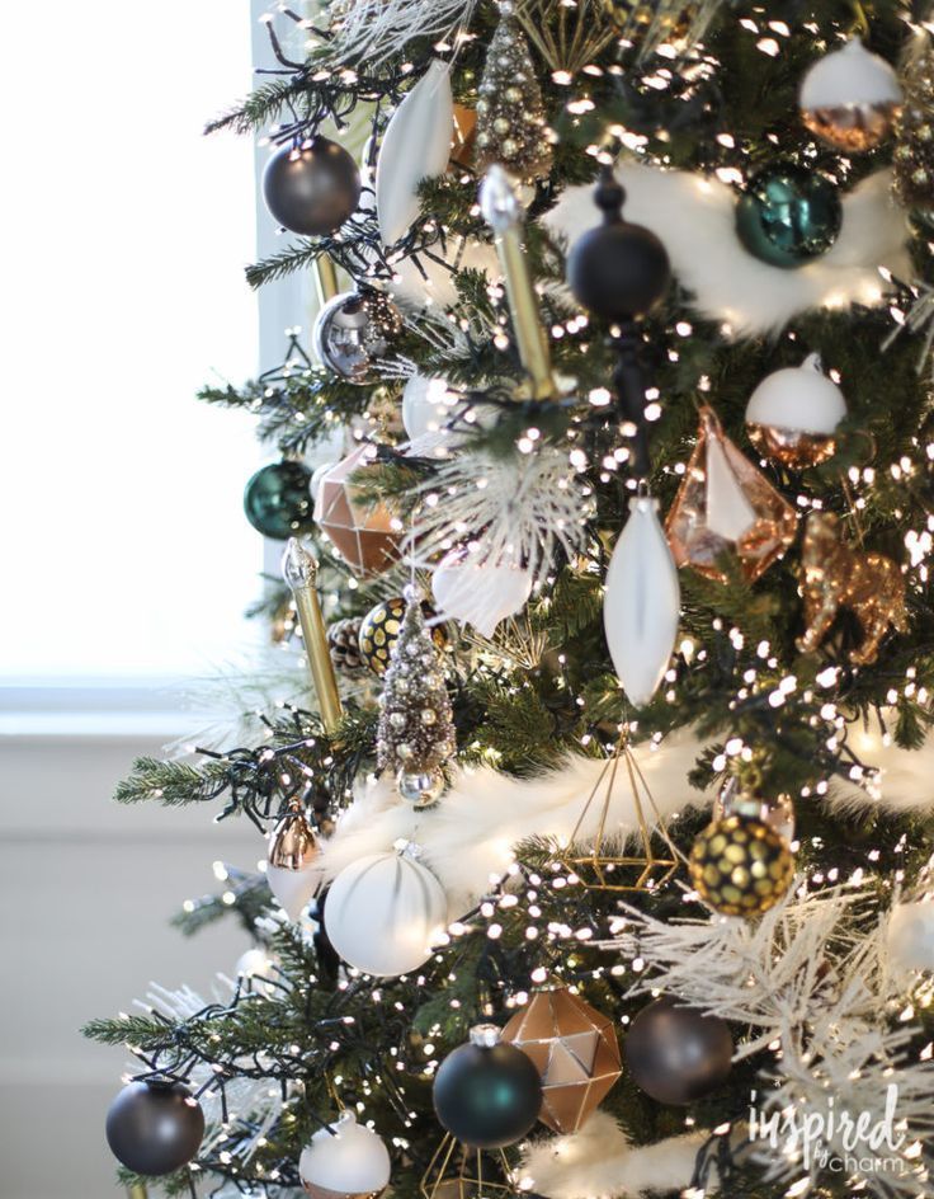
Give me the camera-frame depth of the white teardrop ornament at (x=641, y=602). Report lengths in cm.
140.0 cm

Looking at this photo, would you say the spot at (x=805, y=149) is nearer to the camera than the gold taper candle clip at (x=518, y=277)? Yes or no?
no

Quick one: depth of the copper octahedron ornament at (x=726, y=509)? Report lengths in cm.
144.0 cm

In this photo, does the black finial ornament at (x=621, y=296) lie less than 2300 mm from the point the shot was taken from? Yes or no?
yes

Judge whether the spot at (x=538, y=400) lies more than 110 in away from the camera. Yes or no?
no

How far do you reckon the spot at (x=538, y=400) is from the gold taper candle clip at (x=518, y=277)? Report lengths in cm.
8.7 cm

